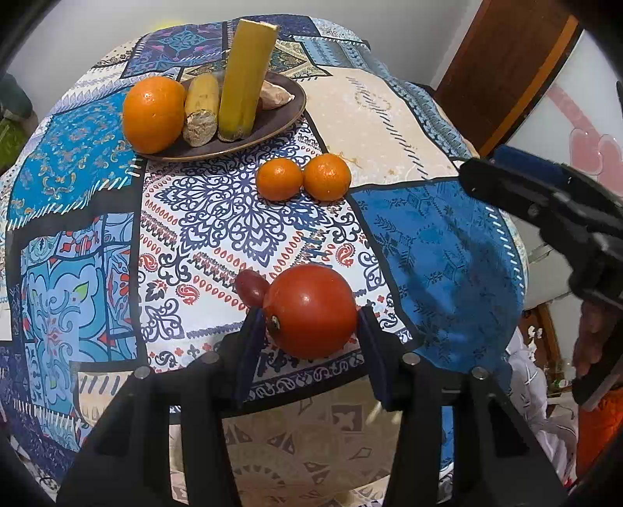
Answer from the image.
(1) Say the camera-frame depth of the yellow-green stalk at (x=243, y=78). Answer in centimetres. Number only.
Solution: 14.5
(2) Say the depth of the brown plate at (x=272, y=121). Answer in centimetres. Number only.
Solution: 20.3
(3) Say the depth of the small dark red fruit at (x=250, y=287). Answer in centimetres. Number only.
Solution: 13.4
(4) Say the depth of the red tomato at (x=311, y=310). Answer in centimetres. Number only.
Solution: 10.1
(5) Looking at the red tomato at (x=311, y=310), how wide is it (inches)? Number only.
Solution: 1.5
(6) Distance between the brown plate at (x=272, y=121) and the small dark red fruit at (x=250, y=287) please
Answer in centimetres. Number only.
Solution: 16.0
